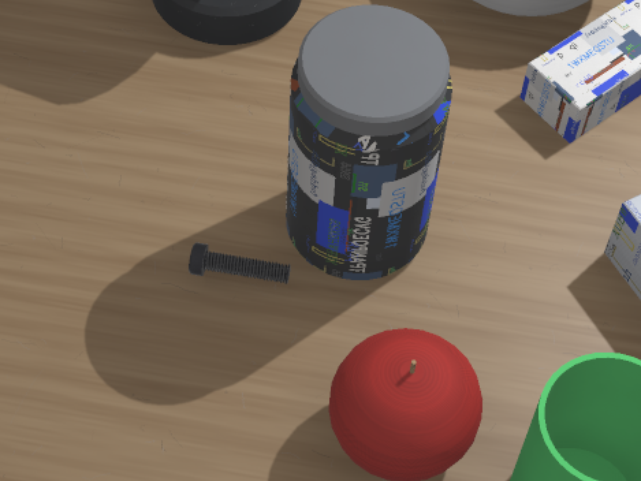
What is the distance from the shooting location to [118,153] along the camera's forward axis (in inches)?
35.69

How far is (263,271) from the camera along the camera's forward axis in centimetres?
85.1

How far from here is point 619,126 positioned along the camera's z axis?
0.934 m

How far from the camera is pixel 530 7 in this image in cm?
93.0

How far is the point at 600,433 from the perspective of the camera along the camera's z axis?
78.6 centimetres

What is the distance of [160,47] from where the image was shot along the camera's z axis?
0.953 m
